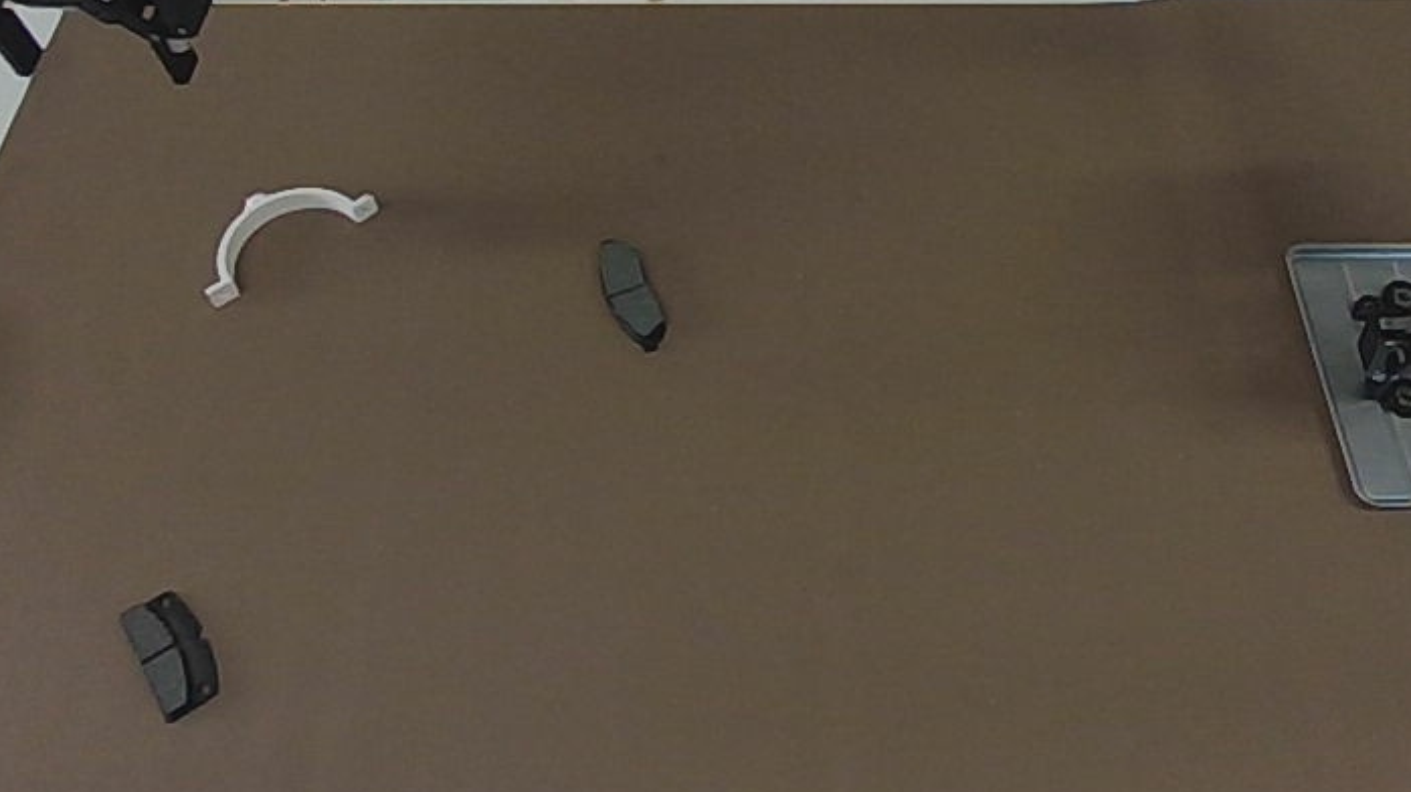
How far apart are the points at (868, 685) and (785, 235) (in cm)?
38.8
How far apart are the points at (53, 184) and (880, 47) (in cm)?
75.6
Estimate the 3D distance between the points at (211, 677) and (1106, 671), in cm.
61.4
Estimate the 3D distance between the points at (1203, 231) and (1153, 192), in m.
0.058
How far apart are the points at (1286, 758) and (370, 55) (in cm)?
98.2
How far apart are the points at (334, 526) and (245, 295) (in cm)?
23.4
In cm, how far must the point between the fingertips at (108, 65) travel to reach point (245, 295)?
34.4
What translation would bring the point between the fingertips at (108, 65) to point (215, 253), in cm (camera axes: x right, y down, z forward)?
-9.2, 11.3, 31.6
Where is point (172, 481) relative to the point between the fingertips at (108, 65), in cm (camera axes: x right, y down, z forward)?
-7.1, 28.3, 20.7
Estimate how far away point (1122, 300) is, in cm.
104.4
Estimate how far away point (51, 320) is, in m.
1.010
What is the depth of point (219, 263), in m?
1.033
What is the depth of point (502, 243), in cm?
106.4
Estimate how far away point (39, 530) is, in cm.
90.5
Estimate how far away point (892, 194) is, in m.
1.104
